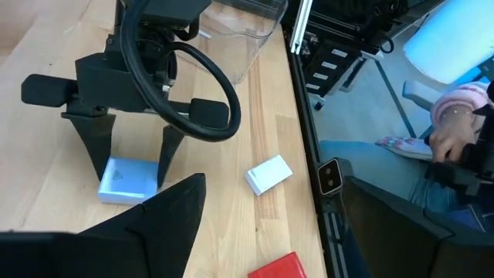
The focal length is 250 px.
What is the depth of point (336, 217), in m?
0.36
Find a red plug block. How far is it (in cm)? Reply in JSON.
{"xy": [279, 266], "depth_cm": 28.0}
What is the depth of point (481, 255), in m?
0.05
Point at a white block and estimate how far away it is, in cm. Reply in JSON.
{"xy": [265, 176], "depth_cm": 33.7}
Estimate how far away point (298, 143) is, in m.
0.41
